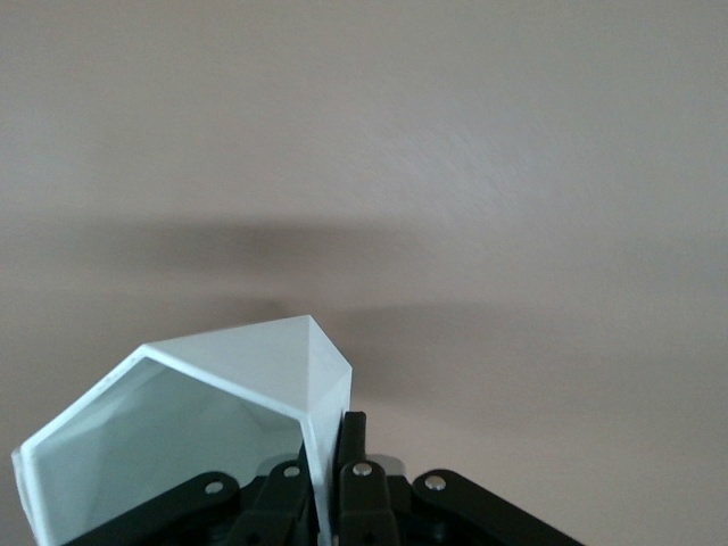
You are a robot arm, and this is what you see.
Relative to the camera, is the cup near x=195, y=445 nearer than point x=646, y=519?

Yes.

Work out how far point x=325, y=207 is from the camera's viewpoint. Measure in centimetres. Digits only.

24.8

Straight-line distance, the cup near x=195, y=445 to point x=512, y=414? Measure in centimetres. Digits only.

18.4

Distance of point x=291, y=117 relative to point x=325, y=207? Measure in centimetres. Digits only.

5.2

Estimate depth: point x=564, y=104. Measure in centimetres. Digits only.

23.7

How much extra distance from the camera does point x=291, y=117 have compared with point x=106, y=440? Measure in centimetres. Digits only.

9.3

Say the depth of point x=700, y=18. Measure in centimetres. Digits only.

23.0

